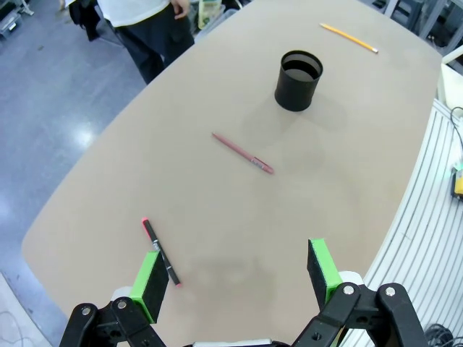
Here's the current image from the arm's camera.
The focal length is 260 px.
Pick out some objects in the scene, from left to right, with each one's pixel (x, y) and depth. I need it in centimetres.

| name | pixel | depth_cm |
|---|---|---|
| black marker | [156, 244] | 43.8 |
| pink pen | [256, 161] | 49.2 |

